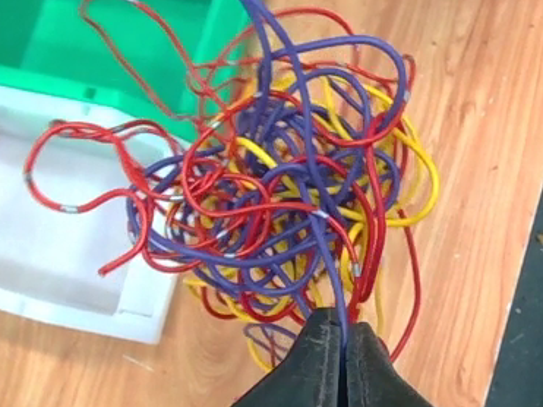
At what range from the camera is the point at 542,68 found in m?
0.389

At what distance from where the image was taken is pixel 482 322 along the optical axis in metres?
0.359

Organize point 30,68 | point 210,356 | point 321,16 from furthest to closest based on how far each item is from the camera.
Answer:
point 30,68, point 321,16, point 210,356

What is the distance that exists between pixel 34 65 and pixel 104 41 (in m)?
0.057

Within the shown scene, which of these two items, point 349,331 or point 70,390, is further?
point 70,390

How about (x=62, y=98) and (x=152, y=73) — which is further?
(x=152, y=73)

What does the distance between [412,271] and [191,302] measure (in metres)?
0.141

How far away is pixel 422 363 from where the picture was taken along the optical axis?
0.361 meters

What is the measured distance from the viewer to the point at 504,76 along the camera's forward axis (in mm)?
394

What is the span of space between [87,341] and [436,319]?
22.3cm

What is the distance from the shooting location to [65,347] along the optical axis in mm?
419

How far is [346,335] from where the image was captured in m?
0.124

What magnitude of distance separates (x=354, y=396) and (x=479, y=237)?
30.2cm

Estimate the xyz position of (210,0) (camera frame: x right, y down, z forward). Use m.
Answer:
(-0.040, -0.137, 0.448)

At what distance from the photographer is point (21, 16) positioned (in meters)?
0.471

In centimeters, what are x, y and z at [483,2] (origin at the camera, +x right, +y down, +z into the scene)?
(14.0, -13.2, 41.0)

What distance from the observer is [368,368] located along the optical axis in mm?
104

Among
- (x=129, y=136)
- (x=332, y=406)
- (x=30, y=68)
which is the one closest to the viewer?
(x=332, y=406)

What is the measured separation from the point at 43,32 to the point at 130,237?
176 millimetres

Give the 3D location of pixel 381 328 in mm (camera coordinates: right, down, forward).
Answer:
(66, 75, 371)

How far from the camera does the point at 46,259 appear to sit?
0.436 metres

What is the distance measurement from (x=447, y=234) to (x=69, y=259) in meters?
0.246

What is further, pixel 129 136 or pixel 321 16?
pixel 321 16
